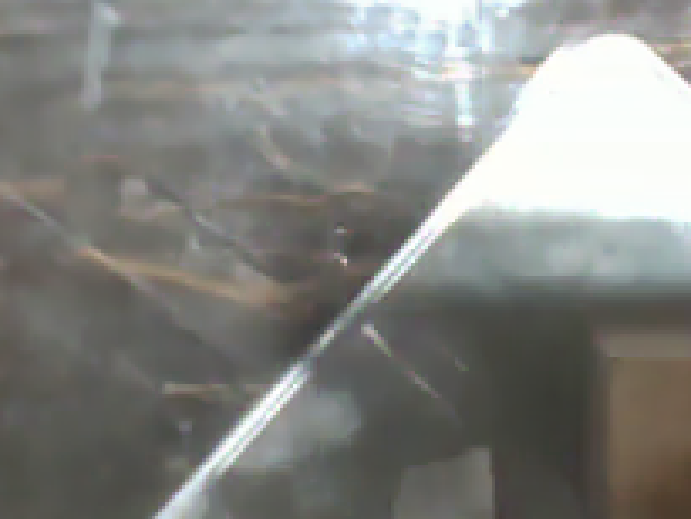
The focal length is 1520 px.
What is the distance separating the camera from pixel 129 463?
266 mm

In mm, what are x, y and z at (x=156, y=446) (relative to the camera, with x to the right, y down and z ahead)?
(-32, 31, 265)

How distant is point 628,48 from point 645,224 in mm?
30

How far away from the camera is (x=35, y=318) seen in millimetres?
263

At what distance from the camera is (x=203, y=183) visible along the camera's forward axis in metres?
0.260

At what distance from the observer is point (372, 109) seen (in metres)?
0.257

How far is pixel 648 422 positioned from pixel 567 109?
0.062m

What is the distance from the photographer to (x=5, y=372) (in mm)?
265

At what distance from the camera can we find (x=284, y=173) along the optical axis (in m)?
0.259

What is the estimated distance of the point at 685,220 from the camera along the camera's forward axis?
0.254 m

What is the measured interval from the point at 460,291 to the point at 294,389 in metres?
0.032

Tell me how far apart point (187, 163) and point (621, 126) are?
74 mm

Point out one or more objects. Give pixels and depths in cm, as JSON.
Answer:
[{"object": "platform", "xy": [598, 197], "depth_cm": 25.4}]

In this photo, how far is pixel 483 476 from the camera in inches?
9.87

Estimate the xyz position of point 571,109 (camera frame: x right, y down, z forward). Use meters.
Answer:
(0.038, -0.025, 0.254)
